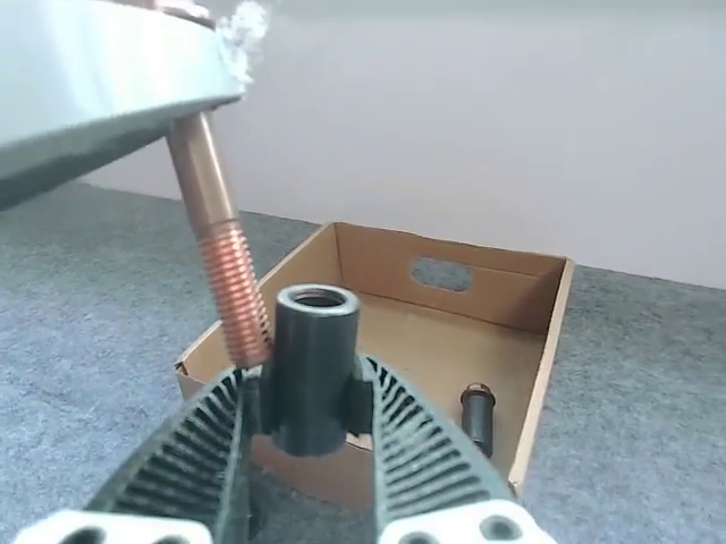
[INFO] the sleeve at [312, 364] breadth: 2.3 cm
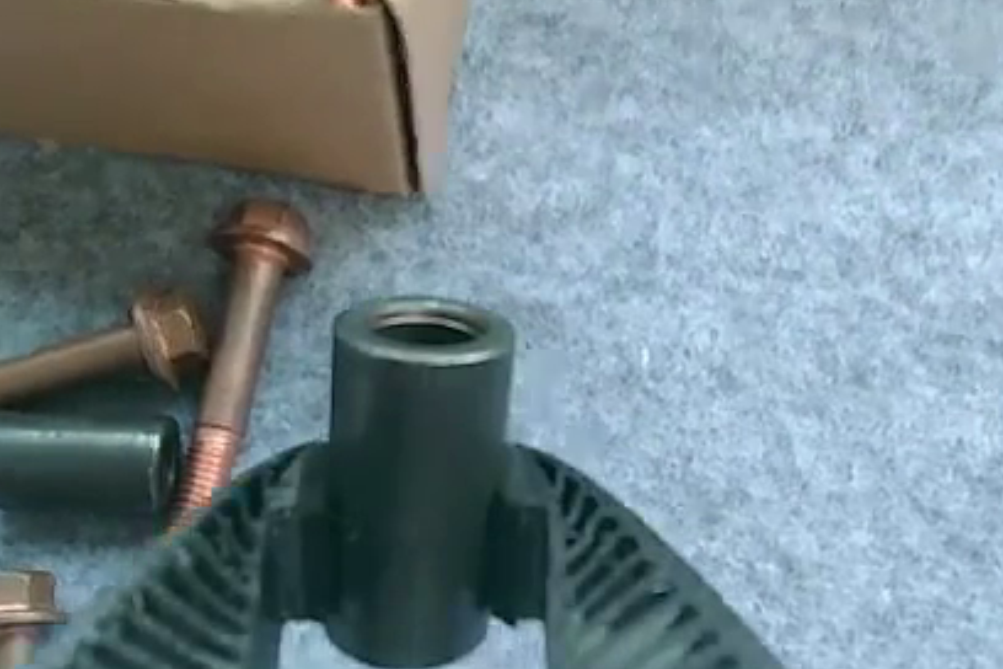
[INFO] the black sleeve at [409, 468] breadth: 1.8 cm
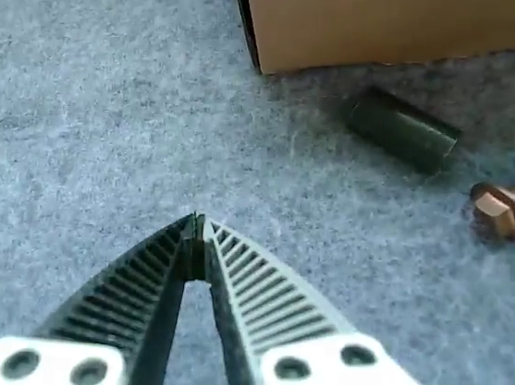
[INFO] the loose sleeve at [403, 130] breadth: 1.8 cm
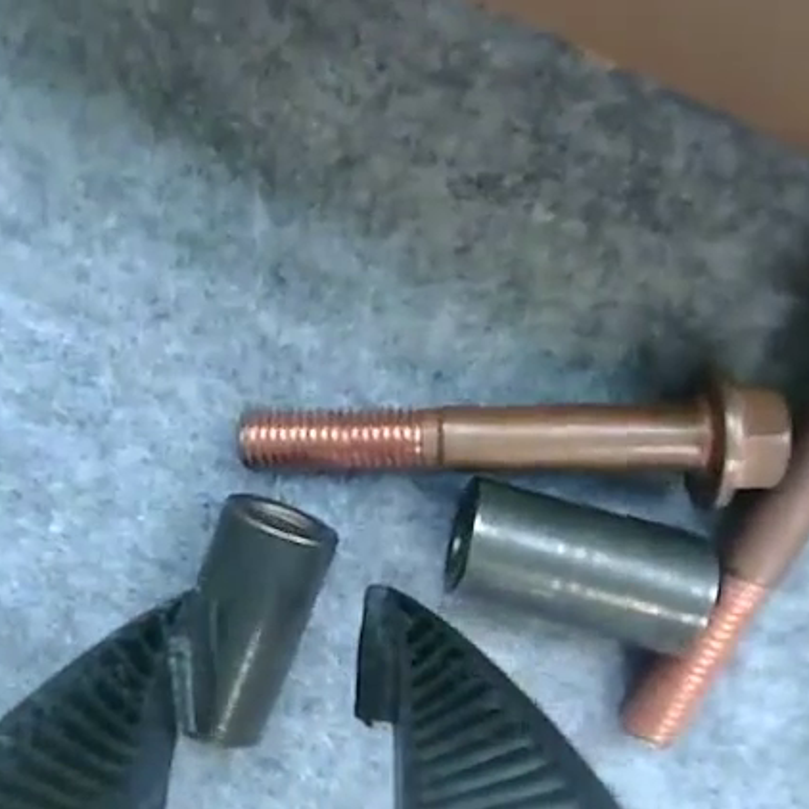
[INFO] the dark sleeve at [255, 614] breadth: 1.6 cm
